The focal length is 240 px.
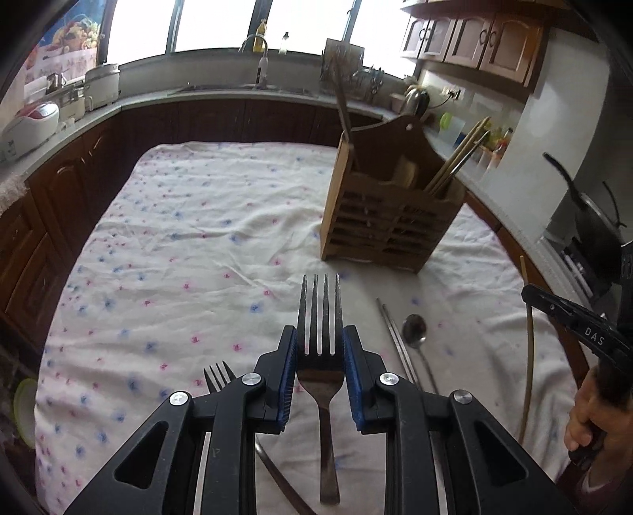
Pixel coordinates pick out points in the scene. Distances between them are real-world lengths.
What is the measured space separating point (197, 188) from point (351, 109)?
105.7 centimetres

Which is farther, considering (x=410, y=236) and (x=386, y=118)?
(x=386, y=118)

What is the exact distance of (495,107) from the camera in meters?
0.86

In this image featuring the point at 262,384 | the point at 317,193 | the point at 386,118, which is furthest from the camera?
the point at 386,118

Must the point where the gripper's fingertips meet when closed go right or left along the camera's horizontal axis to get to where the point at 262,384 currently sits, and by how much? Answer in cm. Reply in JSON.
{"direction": "left", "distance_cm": 1.9}

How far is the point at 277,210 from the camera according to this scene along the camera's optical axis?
0.34 m

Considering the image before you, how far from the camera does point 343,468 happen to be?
0.480 feet

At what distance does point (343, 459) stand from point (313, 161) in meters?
0.51

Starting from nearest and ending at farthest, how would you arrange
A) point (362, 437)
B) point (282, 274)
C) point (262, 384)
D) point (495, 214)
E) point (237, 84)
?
point (262, 384), point (362, 437), point (282, 274), point (495, 214), point (237, 84)

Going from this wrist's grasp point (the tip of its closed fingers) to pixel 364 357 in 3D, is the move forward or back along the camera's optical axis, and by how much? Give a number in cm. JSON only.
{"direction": "back", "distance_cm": 3.9}

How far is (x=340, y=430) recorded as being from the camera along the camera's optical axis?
0.555 feet

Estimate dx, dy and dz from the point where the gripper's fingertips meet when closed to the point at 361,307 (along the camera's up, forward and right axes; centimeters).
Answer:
(-0.4, 13.0, 4.4)

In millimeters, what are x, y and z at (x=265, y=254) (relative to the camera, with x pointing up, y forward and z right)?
(20, 281, -65)

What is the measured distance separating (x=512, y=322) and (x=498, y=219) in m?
0.37

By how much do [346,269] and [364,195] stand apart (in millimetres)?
95

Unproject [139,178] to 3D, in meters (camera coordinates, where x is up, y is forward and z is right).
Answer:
(0.177, 0.344, -0.345)

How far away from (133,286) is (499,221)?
774 mm

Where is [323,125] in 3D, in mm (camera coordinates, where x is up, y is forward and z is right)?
(759, 1108, 14)

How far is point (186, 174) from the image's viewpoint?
1.225 ft

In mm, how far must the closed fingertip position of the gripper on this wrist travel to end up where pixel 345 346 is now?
26

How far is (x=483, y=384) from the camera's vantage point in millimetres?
218

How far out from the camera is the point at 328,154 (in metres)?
0.52

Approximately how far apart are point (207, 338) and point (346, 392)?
13.3cm

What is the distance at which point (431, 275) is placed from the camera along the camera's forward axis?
12.82 inches

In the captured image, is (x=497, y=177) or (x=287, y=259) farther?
(x=497, y=177)

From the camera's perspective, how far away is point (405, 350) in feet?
0.77

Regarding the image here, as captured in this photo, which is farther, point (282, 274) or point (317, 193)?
point (317, 193)
